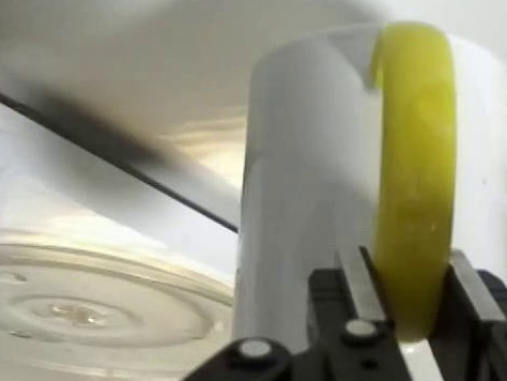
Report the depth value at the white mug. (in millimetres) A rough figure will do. 178 mm.
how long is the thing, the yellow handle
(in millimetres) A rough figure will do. 72 mm.
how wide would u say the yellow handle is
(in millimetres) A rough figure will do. 16 mm.
